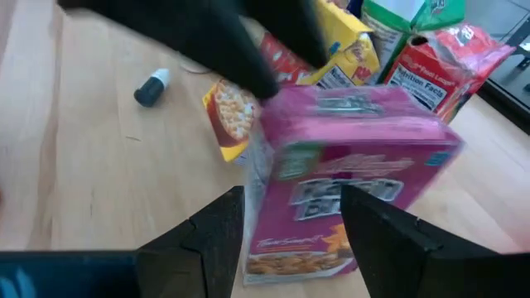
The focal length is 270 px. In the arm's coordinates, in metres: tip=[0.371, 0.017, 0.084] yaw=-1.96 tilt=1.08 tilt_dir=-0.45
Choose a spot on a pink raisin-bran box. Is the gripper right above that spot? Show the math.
Pink raisin-bran box: at (352, 136)
Spot straight below the gripper: (292, 196)
Error right in the picture ≈ 0.016 m
Error up in the picture ≈ 0.008 m
Picture right, in the arm's axes = (cos(yaw), sin(yaw)) = (cos(-1.96), sin(-1.96)) = (-0.379, -0.925)
Picture up, in the arm's axes = (-sin(yaw), cos(yaw)) = (0.925, -0.379)
Move = error right * picture right + error up * picture up = 0.016 * (-0.379, -0.925) + 0.008 * (0.925, -0.379) = (0.001, -0.018) m
New position = tip + move = (0.371, 0.017) + (0.001, -0.018) = (0.372, -0.001) m
Length of the move = sqrt(0.001^2 + (-0.018)^2) = 0.018 m
Lined up (within 0.02 m)? 0.018 < 0.02, so yes
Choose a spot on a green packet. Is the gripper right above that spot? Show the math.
Green packet: at (400, 17)
Spot straight below the gripper: (292, 196)
Error right in the picture ≈ 0.069 m
Error up in the picture ≈ 0.116 m
Picture right, in the arm's axes = (cos(yaw), sin(yaw)) = (cos(-1.96), sin(-1.96)) = (-0.379, -0.925)
Picture up, in the arm's axes = (-sin(yaw), cos(yaw)) = (0.925, -0.379)
Move = error right * picture right + error up * picture up = 0.069 * (-0.379, -0.925) + 0.116 * (0.925, -0.379) = (0.081, -0.108) m
New position = tip + move = (0.371, 0.017) + (0.081, -0.108) = (0.452, -0.091) m
Length of the move = sqrt(0.081^2 + (-0.108)^2) = 0.135 m
Lined up (within 0.02 m)? 0.135 >= 0.02, so no
